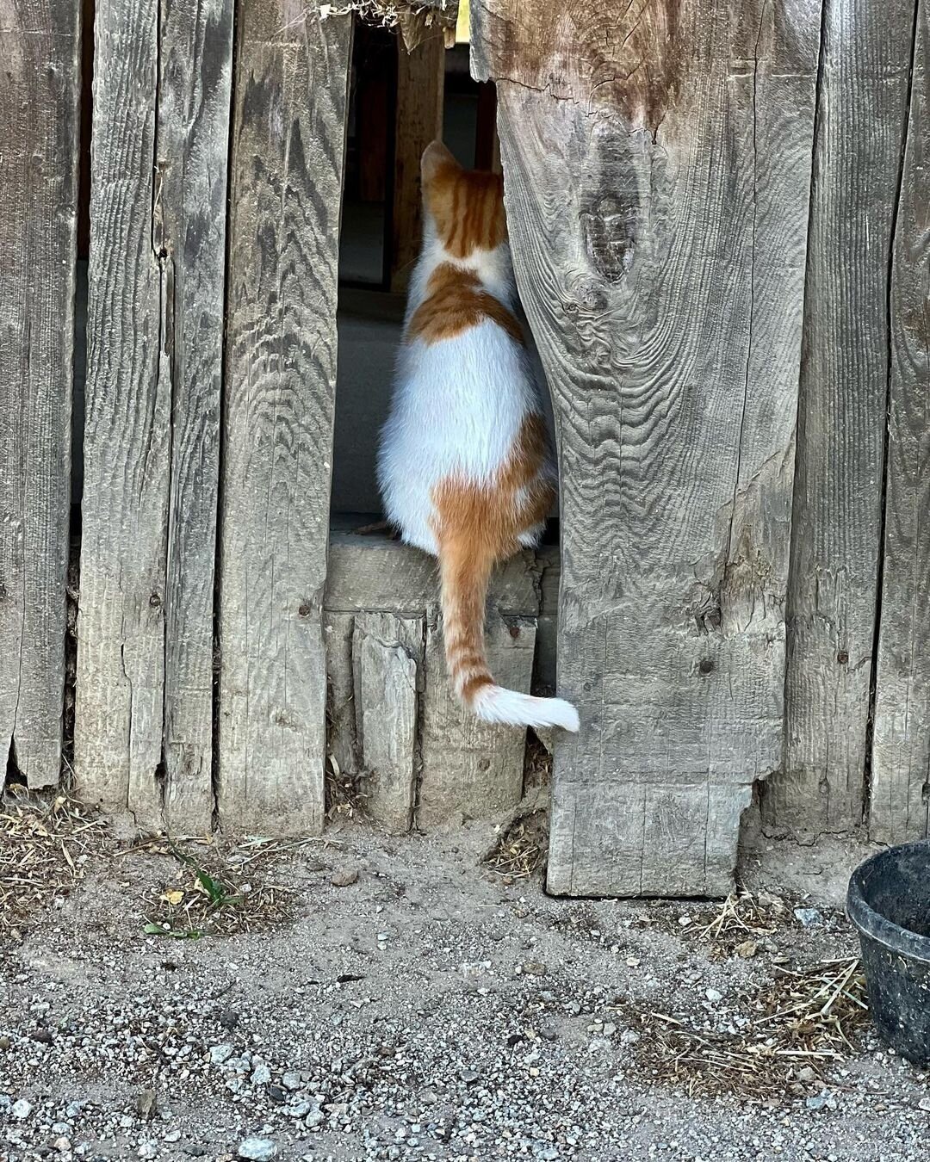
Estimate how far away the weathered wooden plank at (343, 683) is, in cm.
342.0
